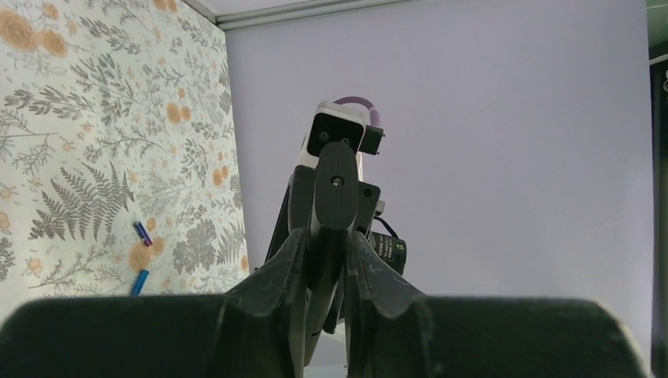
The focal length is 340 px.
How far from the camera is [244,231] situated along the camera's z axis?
874mm

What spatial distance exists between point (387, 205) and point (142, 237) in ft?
1.746

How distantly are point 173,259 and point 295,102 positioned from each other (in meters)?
0.472

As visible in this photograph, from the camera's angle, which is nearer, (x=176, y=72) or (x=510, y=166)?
(x=176, y=72)

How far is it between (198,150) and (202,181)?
2.49 inches

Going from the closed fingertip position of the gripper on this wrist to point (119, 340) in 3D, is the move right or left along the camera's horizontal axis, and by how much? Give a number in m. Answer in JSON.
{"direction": "left", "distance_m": 0.018}

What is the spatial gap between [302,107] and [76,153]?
1.723 ft

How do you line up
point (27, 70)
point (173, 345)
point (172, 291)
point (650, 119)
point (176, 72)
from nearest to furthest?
point (173, 345)
point (27, 70)
point (172, 291)
point (176, 72)
point (650, 119)

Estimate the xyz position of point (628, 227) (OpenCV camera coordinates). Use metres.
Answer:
(0.647, 0.076, 0.740)

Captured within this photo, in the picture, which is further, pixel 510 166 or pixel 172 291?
pixel 510 166

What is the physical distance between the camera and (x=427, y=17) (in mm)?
783

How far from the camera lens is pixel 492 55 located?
0.765 meters

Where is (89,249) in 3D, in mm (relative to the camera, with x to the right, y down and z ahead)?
(-315, 72, 429)

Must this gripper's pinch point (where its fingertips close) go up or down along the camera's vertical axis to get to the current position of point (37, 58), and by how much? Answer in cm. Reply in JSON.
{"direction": "up", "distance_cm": 17.1}

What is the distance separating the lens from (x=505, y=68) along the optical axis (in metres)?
0.762

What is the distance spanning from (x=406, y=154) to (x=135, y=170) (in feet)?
1.869

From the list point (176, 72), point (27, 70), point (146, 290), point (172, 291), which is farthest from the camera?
point (176, 72)

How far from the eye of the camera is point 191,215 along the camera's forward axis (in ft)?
2.140

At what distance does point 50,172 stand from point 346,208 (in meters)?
0.434

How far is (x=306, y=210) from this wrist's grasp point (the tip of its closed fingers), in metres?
0.086

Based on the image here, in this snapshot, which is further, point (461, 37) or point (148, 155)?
point (461, 37)

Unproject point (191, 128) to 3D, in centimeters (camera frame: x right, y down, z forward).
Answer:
(-28.8, -12.7, 67.3)

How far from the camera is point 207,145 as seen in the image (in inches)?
28.57

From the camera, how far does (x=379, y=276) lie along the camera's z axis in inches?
3.56

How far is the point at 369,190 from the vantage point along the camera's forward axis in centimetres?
25.6

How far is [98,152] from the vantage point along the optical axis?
45.3 centimetres

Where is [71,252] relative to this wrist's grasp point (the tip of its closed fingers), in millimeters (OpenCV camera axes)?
(-317, 54, 255)
